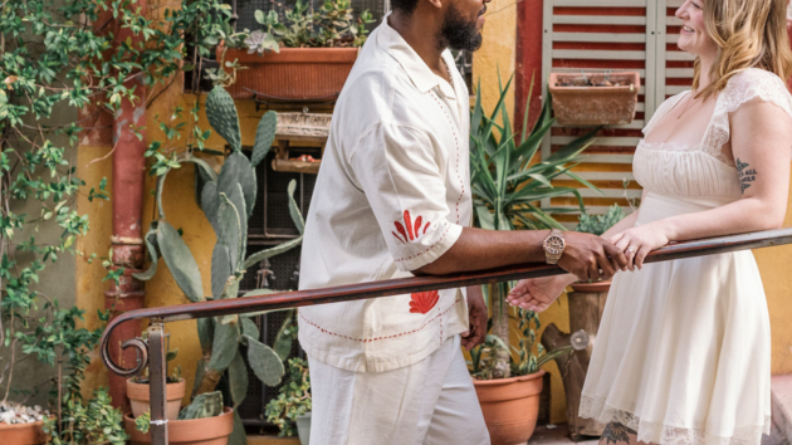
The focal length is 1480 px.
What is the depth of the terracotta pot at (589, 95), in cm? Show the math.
Edges: (551, 99), (637, 97)
Real size: about 36.7 cm
Size in the image = sqrt((637 - 551)^2 + (99 - 97)^2) = 86 px
Distance from the camera = focal length * real size / size in the image = 1480 * 36.7 / 86 = 631.6 cm
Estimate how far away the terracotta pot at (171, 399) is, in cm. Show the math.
Edges: (126, 393), (186, 394)
Real size: about 25.0 cm
Size in the image = sqrt((186 - 126)^2 + (394 - 393)^2) = 60 px
Distance from the camera = focal length * real size / size in the image = 1480 * 25.0 / 60 = 616.7 cm
